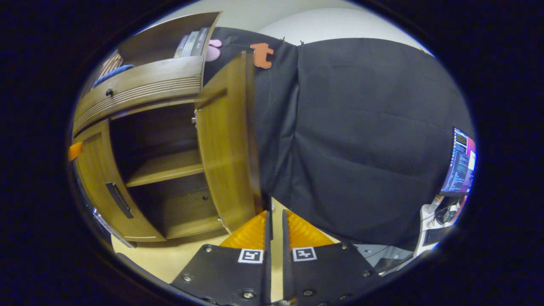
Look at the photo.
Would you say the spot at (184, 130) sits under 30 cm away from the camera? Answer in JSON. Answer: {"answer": false}
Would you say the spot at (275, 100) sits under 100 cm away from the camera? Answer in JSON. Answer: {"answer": true}
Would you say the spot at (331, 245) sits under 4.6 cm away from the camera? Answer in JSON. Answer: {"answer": false}
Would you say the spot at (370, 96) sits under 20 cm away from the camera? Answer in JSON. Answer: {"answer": false}
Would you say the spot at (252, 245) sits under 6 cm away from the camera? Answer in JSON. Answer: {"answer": false}
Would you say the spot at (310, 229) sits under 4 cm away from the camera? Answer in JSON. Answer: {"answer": false}
